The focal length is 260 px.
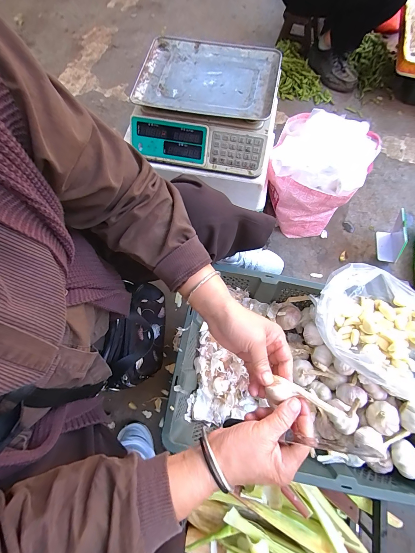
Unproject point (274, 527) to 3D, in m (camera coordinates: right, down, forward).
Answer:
(0.138, 0.498, 0.529)

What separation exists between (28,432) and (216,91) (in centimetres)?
72.8

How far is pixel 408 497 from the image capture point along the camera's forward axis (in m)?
0.424

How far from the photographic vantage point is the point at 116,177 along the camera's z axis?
0.934 feet

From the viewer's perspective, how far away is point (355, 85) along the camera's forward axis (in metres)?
1.047

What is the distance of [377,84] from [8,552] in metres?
1.668

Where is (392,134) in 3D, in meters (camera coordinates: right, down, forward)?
(0.791, -0.610, 1.017)

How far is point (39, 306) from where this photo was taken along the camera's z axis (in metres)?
0.219

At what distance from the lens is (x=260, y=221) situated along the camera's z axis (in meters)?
0.494

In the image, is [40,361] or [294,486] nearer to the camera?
[40,361]

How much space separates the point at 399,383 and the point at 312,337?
0.170 metres

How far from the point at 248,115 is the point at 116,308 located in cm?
49.0

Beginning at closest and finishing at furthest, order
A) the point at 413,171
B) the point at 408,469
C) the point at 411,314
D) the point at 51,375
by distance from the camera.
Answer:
the point at 51,375 → the point at 408,469 → the point at 411,314 → the point at 413,171

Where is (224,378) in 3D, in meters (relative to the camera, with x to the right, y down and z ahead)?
(0.043, 0.222, 0.577)

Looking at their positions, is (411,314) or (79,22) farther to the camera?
(79,22)

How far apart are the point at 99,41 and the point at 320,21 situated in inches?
40.20

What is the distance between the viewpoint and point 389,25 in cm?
102.5

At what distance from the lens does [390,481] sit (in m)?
0.458

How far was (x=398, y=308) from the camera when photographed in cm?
49.2

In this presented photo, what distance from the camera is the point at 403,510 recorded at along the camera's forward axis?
0.621m

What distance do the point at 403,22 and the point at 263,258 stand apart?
120.5cm

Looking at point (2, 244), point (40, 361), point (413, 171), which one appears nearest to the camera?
point (2, 244)
